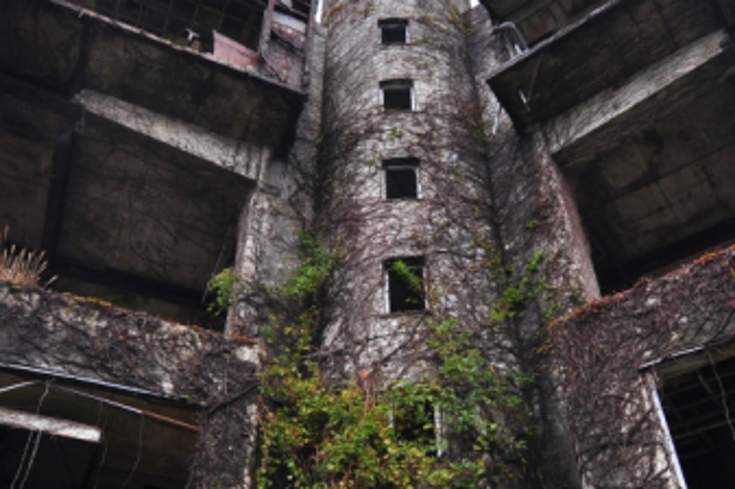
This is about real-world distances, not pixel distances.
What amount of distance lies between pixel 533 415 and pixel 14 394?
6.94 meters

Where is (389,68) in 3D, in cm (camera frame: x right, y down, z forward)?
(49, -375, 1741)

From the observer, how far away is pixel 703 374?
10100mm

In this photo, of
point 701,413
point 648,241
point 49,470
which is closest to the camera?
point 701,413

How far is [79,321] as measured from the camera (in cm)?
1077

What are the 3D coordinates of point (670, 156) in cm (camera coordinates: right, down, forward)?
(562, -162, 1460)

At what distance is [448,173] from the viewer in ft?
48.6

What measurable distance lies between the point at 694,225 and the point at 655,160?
1944 millimetres

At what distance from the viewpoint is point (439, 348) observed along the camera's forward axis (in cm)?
1144

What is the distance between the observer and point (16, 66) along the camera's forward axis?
46.8ft

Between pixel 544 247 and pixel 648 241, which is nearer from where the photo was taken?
pixel 544 247

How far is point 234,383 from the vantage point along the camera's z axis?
11013mm

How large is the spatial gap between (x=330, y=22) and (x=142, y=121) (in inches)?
289

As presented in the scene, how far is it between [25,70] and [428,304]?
818 cm

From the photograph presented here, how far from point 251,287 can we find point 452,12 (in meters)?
10.1

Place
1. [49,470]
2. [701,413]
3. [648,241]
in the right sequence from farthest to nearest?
[648,241] → [49,470] → [701,413]

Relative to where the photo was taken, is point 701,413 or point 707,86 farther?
point 707,86

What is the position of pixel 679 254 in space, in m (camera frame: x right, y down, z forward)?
(6.40, 0.21, 16.00)

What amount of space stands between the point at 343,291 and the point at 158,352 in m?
3.36

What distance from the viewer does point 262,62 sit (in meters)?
15.9

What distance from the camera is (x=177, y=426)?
10962mm

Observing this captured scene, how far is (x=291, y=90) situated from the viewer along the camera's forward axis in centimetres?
1506
